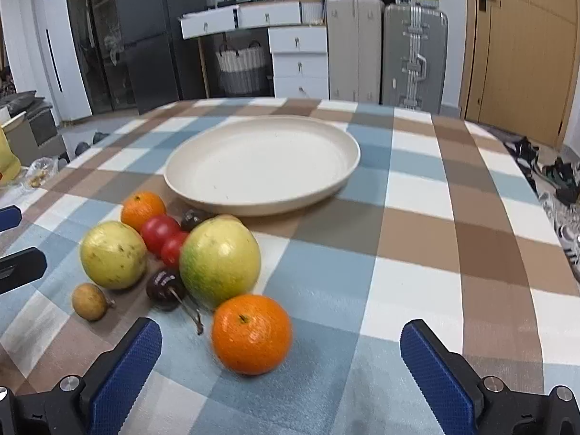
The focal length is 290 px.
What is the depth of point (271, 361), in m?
0.157
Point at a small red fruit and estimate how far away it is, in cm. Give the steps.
Pixel: (171, 249)
Edge pixels: (167, 265), (178, 231)
Span in pixels = √((178 − 167)² + (265 − 231)²) = 36 px
Real span ≈ 2.8 cm
Distance = focal length × real span / span in pixels = 290 × 2.8 / 36 = 22.6 cm
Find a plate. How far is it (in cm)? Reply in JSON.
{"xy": [254, 165], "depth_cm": 36.2}
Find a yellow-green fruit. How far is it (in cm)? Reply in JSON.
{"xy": [113, 252], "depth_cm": 20.0}
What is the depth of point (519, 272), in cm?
20.6
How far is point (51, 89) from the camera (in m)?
2.653
